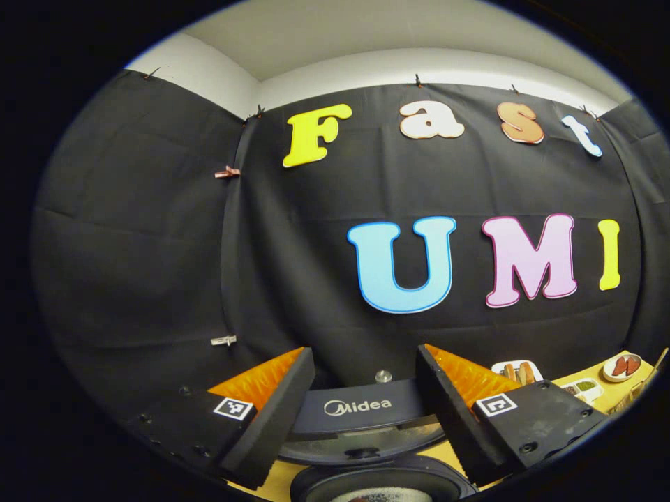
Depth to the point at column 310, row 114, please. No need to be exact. around 31 inches
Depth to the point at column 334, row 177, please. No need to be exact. around 28 inches
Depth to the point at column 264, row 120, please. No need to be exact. around 36 inches
